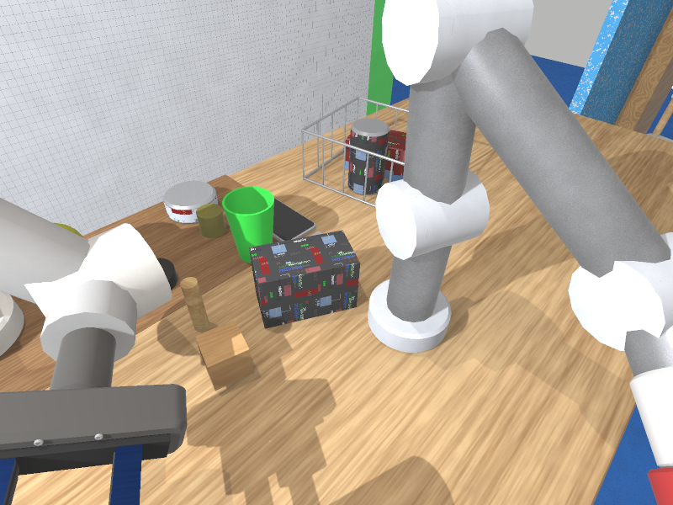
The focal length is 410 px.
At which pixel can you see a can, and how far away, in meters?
(188, 200), 0.668 meters

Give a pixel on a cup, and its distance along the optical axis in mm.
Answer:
(250, 224), 553 mm

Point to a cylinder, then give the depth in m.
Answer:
(211, 220), 0.632 m

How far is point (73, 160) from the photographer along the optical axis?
2.954 ft

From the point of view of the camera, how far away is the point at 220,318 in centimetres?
53.3

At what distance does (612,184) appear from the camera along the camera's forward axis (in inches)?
12.15

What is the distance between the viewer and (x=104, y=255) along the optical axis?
1.237 feet

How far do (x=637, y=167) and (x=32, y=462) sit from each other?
3.506 ft

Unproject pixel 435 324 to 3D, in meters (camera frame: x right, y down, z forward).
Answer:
(0.118, 0.086, 0.490)

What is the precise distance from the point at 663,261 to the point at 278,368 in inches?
14.98

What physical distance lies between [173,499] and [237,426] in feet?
0.271

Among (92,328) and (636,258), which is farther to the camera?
(92,328)

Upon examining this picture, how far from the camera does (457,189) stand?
1.246 ft

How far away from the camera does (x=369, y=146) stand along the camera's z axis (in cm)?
68.7

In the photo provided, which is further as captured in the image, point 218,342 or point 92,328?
point 218,342

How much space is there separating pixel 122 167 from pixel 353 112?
0.846 m

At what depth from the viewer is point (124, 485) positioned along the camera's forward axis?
267 mm

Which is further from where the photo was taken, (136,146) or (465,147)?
(136,146)

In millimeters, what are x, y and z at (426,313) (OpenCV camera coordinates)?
(107, 72, 487)

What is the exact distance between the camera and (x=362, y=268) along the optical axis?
0.610 m
